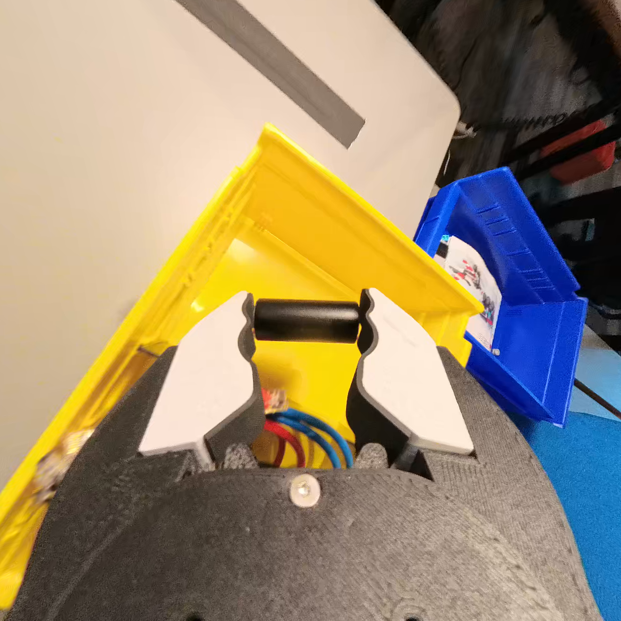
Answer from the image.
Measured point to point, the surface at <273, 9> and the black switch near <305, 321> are 34 cm apart.
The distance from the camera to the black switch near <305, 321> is 13 cm.
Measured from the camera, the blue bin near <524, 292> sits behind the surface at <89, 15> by 24 cm.
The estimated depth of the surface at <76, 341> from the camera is 19 cm.
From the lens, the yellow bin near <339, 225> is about 20 cm away.
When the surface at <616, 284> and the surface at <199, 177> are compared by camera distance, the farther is the surface at <616, 284>.
